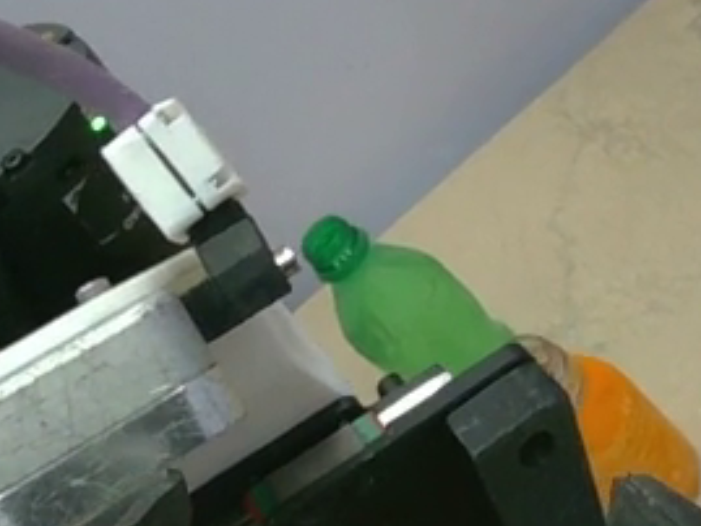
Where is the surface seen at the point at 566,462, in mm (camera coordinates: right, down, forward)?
(41, 38, 215)

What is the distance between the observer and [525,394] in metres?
0.212

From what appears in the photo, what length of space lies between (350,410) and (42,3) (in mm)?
527

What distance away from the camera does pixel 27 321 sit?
0.835 feet

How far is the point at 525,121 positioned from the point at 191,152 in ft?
2.013

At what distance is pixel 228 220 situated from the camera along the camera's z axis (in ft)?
0.599

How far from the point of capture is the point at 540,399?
8.25 inches

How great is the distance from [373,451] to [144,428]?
0.058 m

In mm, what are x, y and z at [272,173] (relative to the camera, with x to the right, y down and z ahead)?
(-52, -62, 781)

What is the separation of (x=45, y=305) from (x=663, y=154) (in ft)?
1.605

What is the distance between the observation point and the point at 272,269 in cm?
17.8

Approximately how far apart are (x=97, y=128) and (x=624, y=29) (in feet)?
1.896

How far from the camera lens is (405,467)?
0.708 ft

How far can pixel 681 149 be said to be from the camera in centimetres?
65.6

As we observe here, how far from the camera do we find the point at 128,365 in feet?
0.548

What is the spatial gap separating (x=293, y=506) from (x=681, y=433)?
36.3 centimetres

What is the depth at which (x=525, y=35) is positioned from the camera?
776 millimetres

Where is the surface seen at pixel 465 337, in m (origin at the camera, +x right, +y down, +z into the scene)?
(0.059, 0.037, 0.570)
